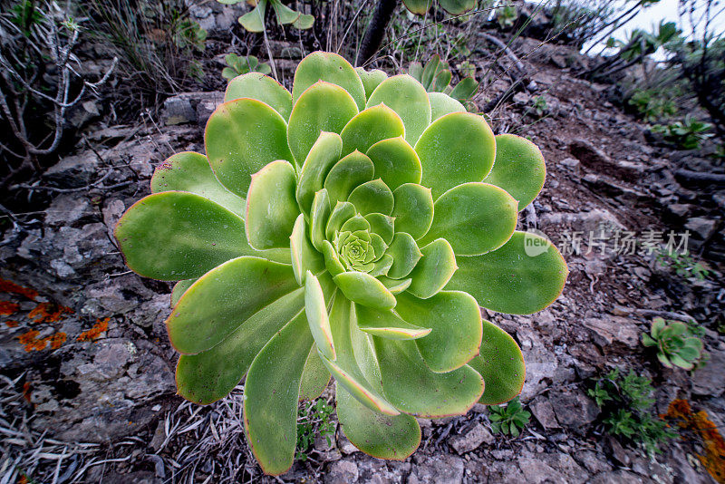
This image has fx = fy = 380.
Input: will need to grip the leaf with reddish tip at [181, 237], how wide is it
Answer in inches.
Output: roughly 1.9 in
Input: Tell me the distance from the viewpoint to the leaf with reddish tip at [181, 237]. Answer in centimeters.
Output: The leaf with reddish tip at [181, 237] sits about 21.1 cm away.
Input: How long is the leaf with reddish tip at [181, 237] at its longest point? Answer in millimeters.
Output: 95 mm end to end.
